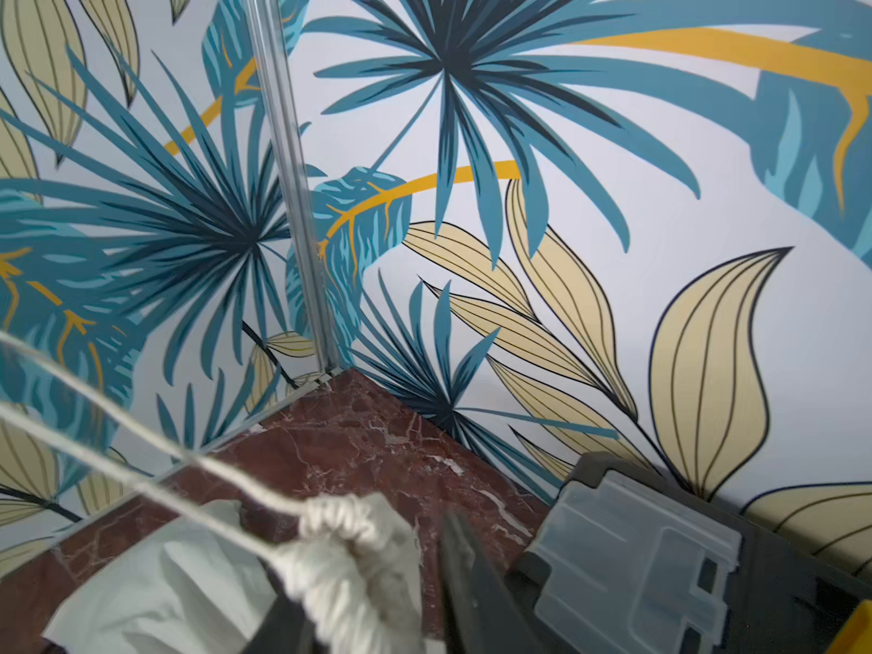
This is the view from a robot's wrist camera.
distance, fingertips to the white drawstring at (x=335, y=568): 2 centimeters
